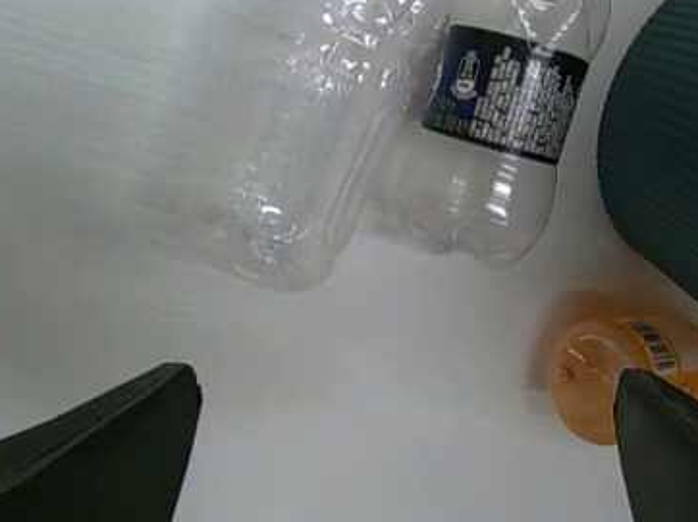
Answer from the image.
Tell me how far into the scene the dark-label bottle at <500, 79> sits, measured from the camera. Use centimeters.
27.5 centimeters
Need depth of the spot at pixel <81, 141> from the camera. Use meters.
0.293 meters
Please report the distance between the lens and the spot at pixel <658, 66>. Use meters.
0.322 meters
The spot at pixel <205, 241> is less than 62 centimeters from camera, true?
Yes
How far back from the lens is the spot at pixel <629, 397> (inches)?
5.3 inches
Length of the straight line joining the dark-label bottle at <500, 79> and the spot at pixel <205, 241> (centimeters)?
13.7 centimeters
